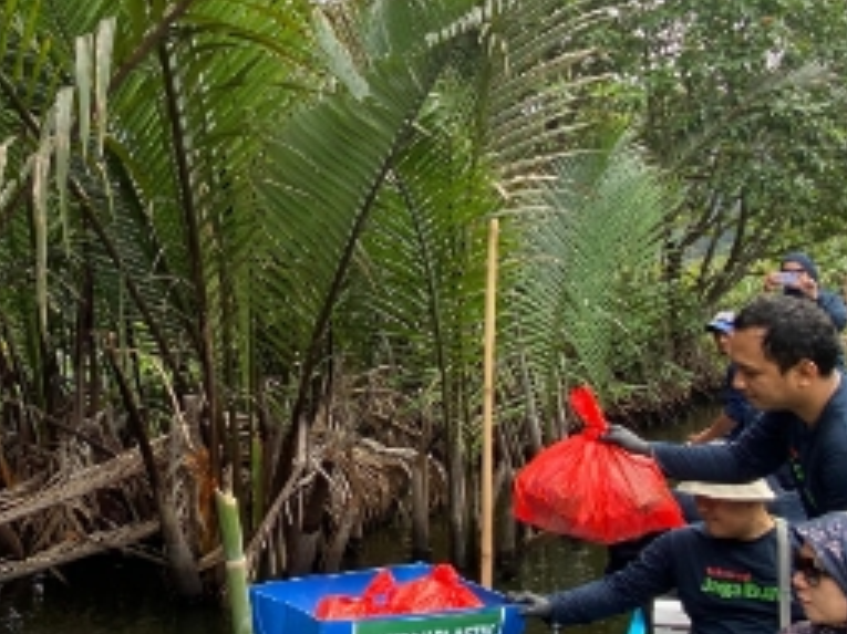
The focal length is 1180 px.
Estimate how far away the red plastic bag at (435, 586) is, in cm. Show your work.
Edge pixels: (387, 606), (478, 596)
Physical span: about 28.9 cm
Apparent span = sqrt((478 - 387)^2 + (606 - 596)^2) = 92 px
Distance = focal length * physical span / apparent span = 1180 * 28.9 / 92 = 370.7 cm
